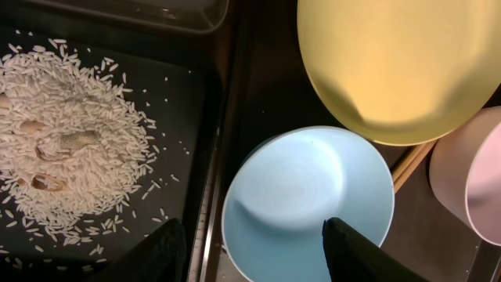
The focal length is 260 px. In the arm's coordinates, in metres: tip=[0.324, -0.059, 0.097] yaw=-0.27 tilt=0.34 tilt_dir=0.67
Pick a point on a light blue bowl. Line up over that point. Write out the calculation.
Light blue bowl: pixel (314, 177)
Spot straight below the gripper: (230, 181)
Gap right in the image ~ 0.074 m
Gap up in the image ~ -0.015 m
Image right, in the arm's axes = (cos(yaw), sin(yaw)) = (cos(-0.27), sin(-0.27)) = (0.964, -0.267)
Image up, in the arm's axes = (-sin(yaw), cos(yaw)) = (0.267, 0.964)
Move = gap right * image right + gap up * image up = 0.074 * (0.964, -0.267) + (-0.015) * (0.267, 0.964) = (0.067, -0.034) m
Goal = tip + move = (0.324, -0.059) + (0.067, -0.034) = (0.391, -0.093) m
Length of the move = sqrt(0.067**2 + (-0.034)**2) = 0.075 m
Lined up already (within 0.02 m)? 0.075 >= 0.02, so no
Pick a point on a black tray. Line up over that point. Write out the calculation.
Black tray: pixel (185, 116)
Spot straight below the gripper: (230, 181)
Gap right in the image ~ -0.027 m
Gap up in the image ~ 0.035 m
Image right, in the arm's axes = (cos(yaw), sin(yaw)) = (cos(-0.27), sin(-0.27)) = (0.964, -0.267)
Image up, in the arm's axes = (-sin(yaw), cos(yaw)) = (0.267, 0.964)
Move = gap right * image right + gap up * image up = -0.027 * (0.964, -0.267) + 0.035 * (0.267, 0.964) = (-0.017, 0.041) m
Goal = tip + move = (0.324, -0.059) + (-0.017, 0.041) = (0.307, -0.018) m
Length of the move = sqrt((-0.017)**2 + 0.041**2) = 0.044 m
Lined up already (within 0.02 m)? 0.044 >= 0.02, so no
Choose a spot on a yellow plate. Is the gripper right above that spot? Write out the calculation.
Yellow plate: pixel (402, 56)
Spot straight below the gripper: (230, 181)
Gap right in the image ~ 0.144 m
Gap up in the image ~ 0.083 m
Image right, in the arm's axes = (cos(yaw), sin(yaw)) = (cos(-0.27), sin(-0.27)) = (0.964, -0.267)
Image up, in the arm's axes = (-sin(yaw), cos(yaw)) = (0.267, 0.964)
Move = gap right * image right + gap up * image up = 0.144 * (0.964, -0.267) + 0.083 * (0.267, 0.964) = (0.161, 0.042) m
Goal = tip + move = (0.324, -0.059) + (0.161, 0.042) = (0.485, -0.017) m
Length of the move = sqrt(0.161**2 + 0.042**2) = 0.166 m
Lined up (within 0.02 m)? 0.166 >= 0.02, so no
